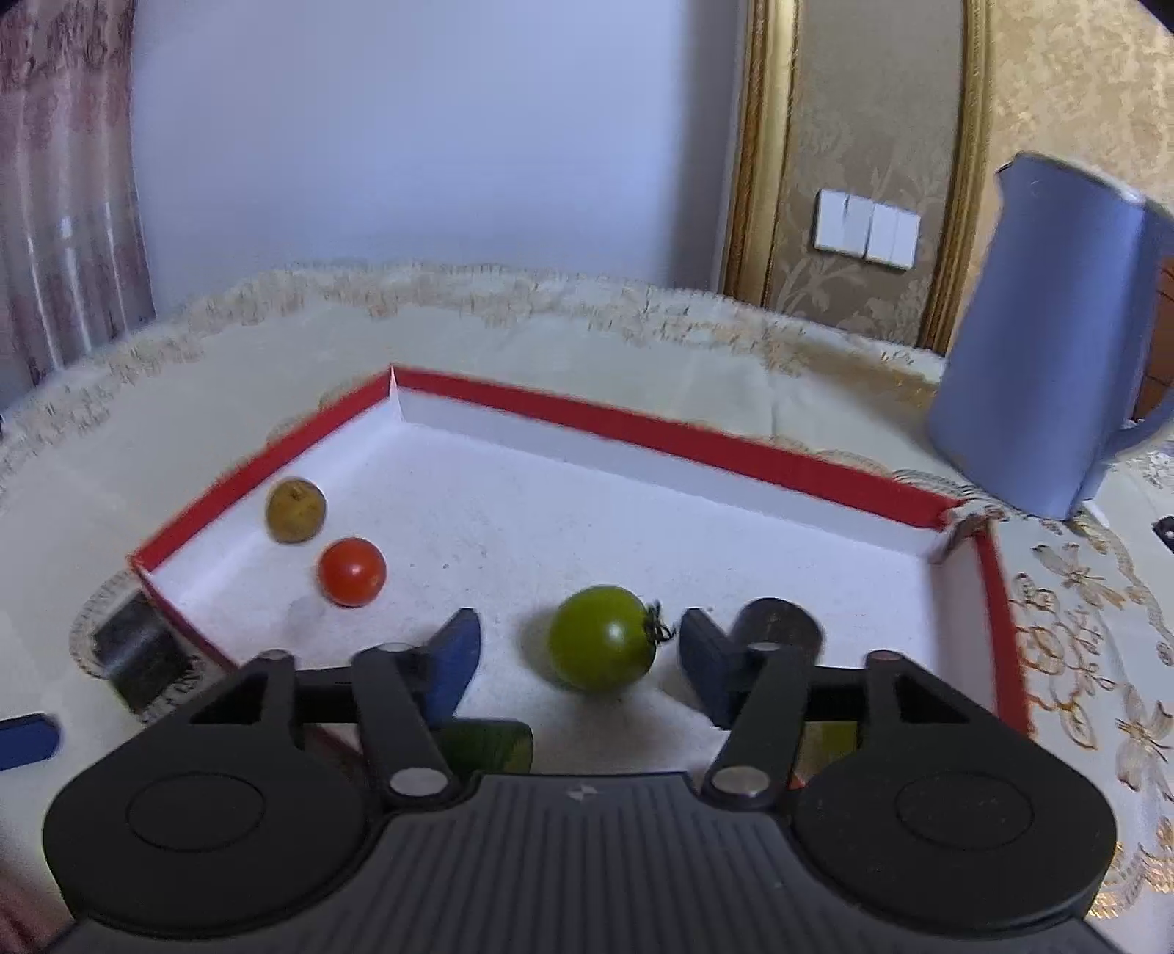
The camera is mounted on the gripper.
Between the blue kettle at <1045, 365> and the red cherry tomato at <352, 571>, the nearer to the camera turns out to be the red cherry tomato.
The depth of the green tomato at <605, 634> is 5.5 in.
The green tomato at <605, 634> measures 1.2 in across.
